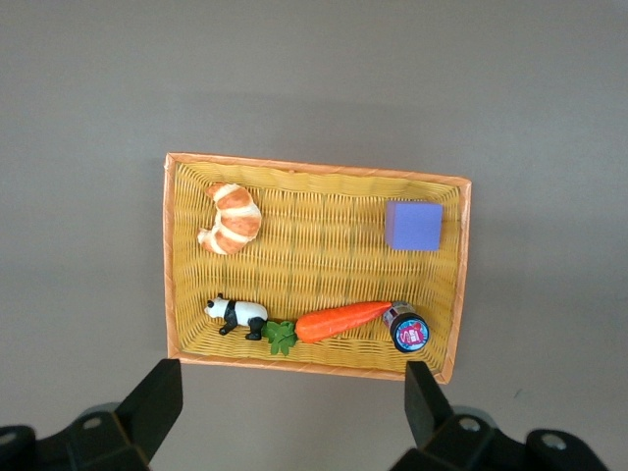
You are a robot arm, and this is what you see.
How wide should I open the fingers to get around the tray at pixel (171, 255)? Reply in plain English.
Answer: To fit around the tray at pixel (171, 255), the fingers should spread 27.8 cm.
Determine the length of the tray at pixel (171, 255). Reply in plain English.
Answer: Judging from the image, the tray at pixel (171, 255) is about 39.8 cm long.
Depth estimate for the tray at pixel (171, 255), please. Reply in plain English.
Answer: The camera sees the tray at pixel (171, 255) at a depth of 50.2 cm.
